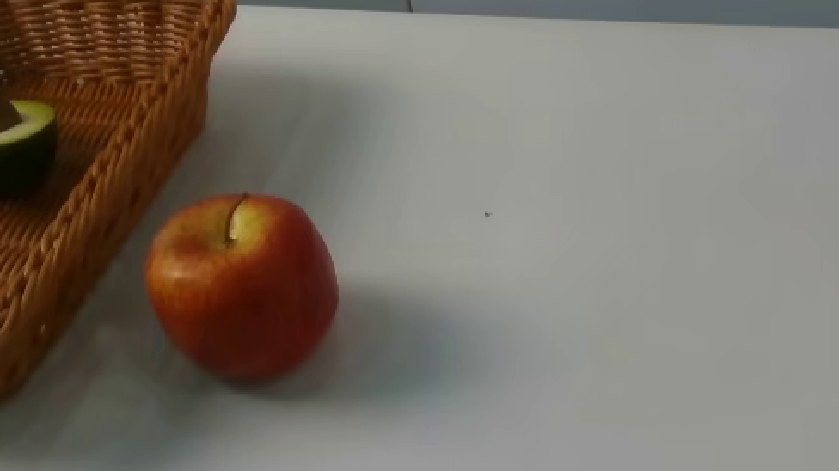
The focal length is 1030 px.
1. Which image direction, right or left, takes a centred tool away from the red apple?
Right
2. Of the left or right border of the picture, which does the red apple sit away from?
Right
